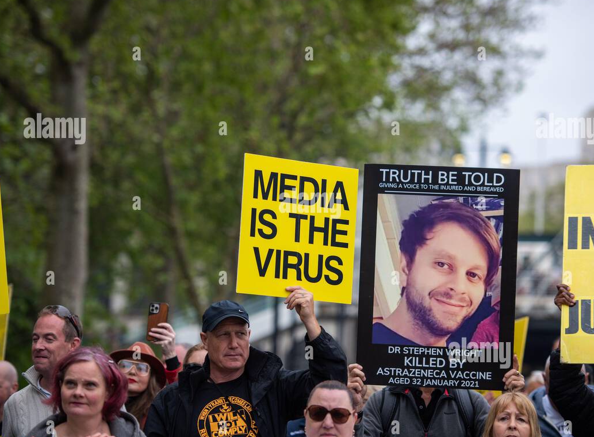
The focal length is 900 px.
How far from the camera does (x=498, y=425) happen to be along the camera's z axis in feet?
15.2

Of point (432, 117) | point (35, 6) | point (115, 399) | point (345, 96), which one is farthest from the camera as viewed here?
point (432, 117)

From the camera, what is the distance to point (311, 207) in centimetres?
527

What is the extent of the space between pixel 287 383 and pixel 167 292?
1910 centimetres

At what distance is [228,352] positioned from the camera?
4.79m

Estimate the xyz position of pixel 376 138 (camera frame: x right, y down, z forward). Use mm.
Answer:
(2175, -2183, 24471)

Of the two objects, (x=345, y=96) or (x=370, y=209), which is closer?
(x=370, y=209)

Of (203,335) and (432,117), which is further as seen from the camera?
(432,117)

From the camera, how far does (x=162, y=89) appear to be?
65.1 feet

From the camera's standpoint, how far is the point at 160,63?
18099mm

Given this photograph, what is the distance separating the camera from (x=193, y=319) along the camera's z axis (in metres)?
25.0

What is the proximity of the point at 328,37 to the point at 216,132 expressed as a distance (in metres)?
3.30

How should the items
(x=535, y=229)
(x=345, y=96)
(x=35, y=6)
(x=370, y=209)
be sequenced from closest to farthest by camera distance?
(x=370, y=209) < (x=35, y=6) < (x=345, y=96) < (x=535, y=229)

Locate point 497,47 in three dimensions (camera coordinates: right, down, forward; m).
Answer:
(4.67, -3.99, 20.96)

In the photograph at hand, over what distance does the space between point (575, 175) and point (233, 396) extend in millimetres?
2312

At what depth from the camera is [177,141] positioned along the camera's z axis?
1997cm

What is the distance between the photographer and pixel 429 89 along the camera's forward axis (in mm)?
21343

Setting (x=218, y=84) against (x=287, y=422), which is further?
(x=218, y=84)

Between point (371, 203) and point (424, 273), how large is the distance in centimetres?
50

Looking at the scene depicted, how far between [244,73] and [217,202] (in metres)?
3.79

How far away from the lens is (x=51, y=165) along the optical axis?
49.4ft

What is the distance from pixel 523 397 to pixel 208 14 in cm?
1518

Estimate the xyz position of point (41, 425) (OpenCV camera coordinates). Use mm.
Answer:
(-1208, 981, 4259)
